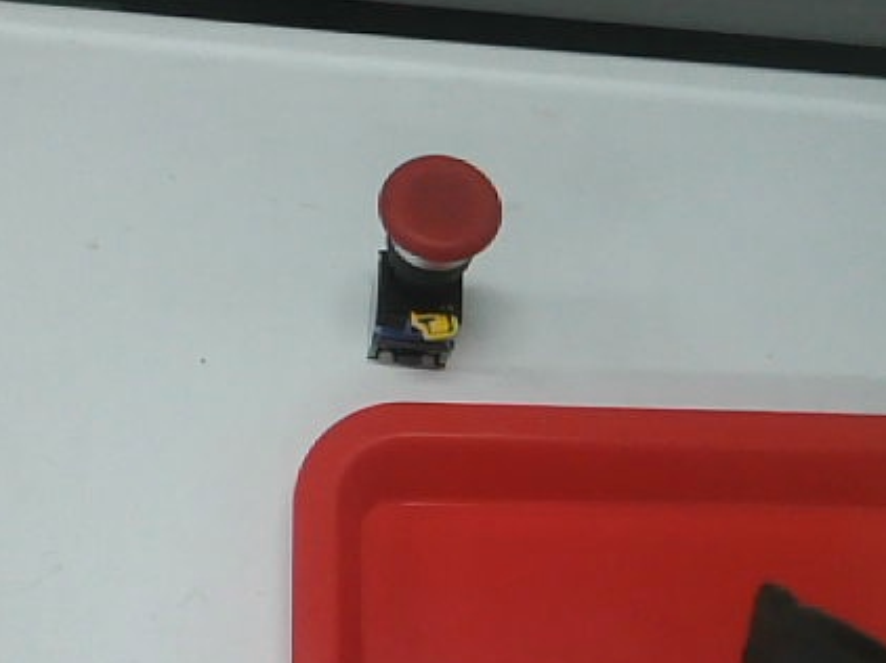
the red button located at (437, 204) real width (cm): 3.8
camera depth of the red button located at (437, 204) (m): 0.321
